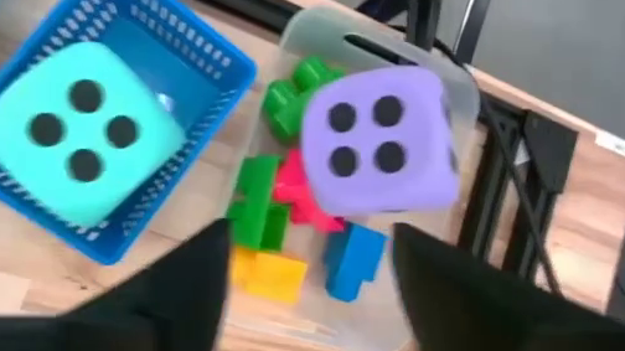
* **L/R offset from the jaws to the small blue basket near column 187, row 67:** Left by 7.5 centimetres
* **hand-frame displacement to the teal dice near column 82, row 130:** Left by 10.9 centimetres / up by 0.1 centimetres / forward by 10.3 centimetres
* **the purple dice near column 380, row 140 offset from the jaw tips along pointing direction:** 11.7 centimetres
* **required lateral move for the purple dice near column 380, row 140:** Right
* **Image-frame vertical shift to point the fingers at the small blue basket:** Up
